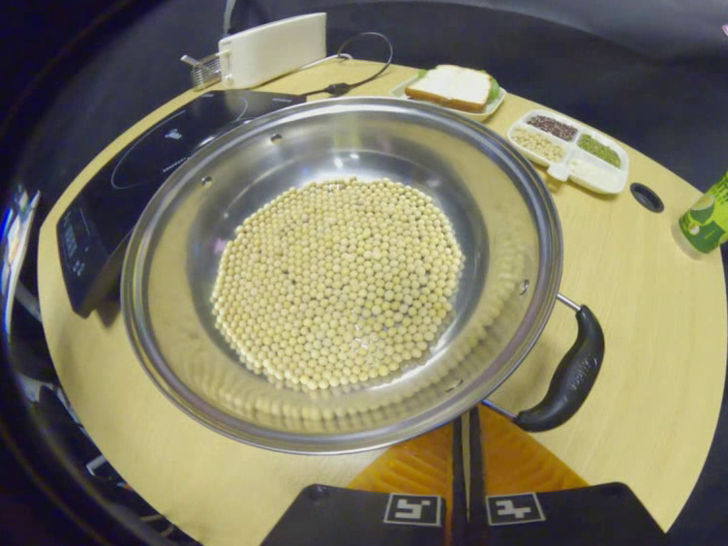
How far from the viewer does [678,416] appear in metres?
0.128

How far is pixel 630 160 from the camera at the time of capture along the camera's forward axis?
1.022 feet

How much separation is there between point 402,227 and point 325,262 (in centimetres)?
6.2

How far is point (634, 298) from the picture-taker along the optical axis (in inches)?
7.72

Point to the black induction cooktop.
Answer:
(128,171)

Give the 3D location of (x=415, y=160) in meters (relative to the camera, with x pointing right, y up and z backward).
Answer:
(0.035, 0.100, -0.228)

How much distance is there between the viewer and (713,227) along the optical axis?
0.165 meters

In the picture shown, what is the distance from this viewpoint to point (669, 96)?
25.7 centimetres

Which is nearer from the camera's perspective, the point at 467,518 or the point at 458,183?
the point at 467,518

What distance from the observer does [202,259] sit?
22.4cm

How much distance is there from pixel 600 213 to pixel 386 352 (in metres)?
0.274

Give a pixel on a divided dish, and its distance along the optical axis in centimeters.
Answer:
(571,149), 29.0 centimeters

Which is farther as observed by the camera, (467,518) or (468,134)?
(468,134)

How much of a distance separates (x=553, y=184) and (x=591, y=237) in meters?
0.080

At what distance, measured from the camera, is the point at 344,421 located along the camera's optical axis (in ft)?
0.445

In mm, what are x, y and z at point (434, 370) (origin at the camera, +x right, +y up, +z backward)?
(39, -64, -170)

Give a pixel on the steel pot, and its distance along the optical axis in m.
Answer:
[516, 175], 0.167 m

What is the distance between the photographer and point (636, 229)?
0.239 m

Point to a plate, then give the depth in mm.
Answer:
[495,104], 353 mm

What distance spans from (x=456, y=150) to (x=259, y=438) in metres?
0.227
